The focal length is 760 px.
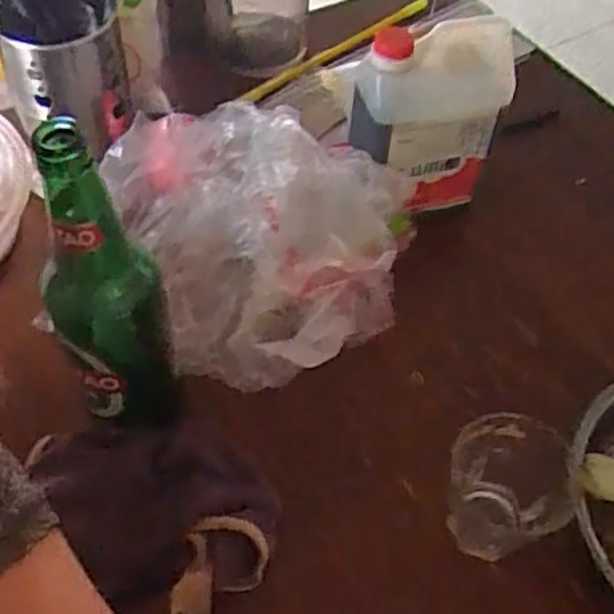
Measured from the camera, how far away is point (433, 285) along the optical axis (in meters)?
0.643

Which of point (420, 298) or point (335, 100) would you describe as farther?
point (335, 100)

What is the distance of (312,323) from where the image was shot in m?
0.519

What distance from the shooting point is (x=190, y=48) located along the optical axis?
83.5 cm

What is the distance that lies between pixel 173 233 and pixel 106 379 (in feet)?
0.578

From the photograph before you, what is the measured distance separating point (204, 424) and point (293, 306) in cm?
10.0

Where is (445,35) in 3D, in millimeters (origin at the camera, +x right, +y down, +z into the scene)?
(104, -204, 564)

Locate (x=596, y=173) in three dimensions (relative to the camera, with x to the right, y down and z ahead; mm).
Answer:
(283, -131, 739)

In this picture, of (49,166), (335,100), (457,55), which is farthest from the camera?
(335,100)

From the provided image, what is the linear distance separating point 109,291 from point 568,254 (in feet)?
1.383

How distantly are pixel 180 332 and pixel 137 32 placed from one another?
28.6 centimetres

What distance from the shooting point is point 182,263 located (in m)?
0.631

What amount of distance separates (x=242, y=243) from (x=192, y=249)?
4.2cm

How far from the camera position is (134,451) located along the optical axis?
0.509 m

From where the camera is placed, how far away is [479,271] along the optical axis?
2.145ft

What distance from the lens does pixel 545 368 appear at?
1.991 feet

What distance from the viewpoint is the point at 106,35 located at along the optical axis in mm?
577

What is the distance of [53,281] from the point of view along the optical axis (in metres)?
0.410

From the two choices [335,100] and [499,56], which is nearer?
[499,56]

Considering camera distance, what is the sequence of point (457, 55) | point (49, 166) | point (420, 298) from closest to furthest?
point (49, 166) < point (457, 55) < point (420, 298)

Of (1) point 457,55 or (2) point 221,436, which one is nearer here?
(2) point 221,436

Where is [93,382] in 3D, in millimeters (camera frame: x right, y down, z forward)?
(-132, 46, 474)

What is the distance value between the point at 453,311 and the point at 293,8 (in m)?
0.402
